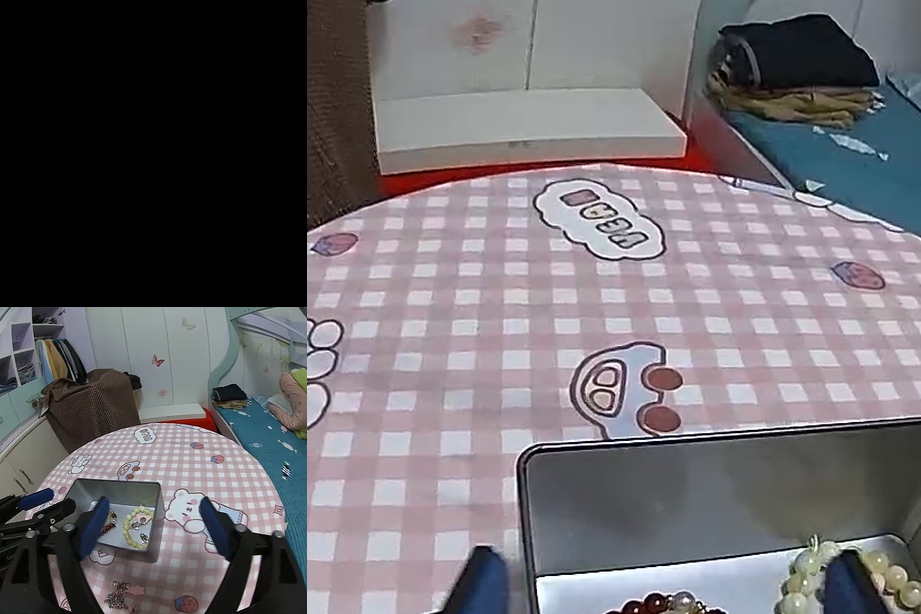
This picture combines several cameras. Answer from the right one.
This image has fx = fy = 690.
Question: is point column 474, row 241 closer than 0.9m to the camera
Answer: yes

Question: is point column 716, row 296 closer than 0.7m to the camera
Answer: yes

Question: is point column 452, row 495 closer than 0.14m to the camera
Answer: no

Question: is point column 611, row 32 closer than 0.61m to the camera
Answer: no

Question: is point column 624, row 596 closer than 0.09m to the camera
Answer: no

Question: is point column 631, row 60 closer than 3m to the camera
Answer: yes

